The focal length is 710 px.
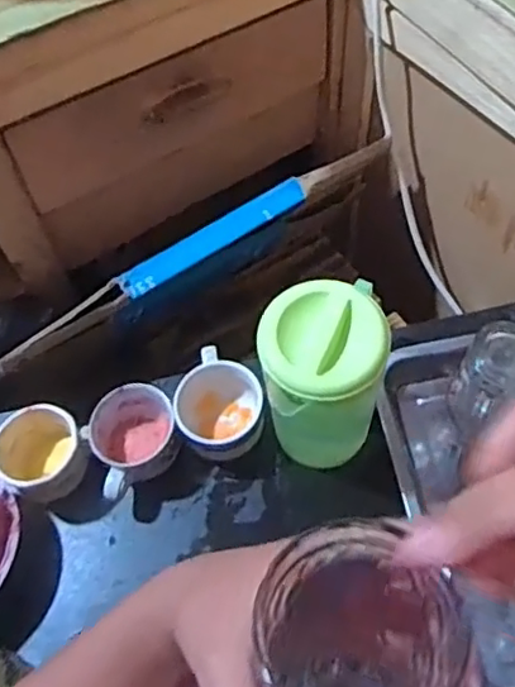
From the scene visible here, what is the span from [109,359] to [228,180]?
30.9 centimetres

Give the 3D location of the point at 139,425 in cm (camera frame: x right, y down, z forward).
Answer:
(-12.0, 8.1, 77.8)

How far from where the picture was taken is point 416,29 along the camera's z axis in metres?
0.76

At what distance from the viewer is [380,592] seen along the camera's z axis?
0.32m

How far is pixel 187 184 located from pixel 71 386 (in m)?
0.30

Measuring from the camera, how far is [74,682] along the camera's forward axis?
0.37 metres

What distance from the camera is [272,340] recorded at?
59.9cm

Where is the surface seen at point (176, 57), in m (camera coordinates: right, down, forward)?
(-0.089, -0.315, 0.759)

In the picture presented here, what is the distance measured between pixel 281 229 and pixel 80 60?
1.146ft

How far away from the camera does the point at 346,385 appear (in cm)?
57.8

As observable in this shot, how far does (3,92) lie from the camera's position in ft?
2.26

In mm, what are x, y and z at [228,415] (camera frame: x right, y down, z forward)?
(-29, 73, 781)

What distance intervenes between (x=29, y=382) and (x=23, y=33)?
15.98 inches

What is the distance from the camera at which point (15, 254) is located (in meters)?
0.87

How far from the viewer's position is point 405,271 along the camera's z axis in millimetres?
1117

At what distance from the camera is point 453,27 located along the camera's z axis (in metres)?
0.71
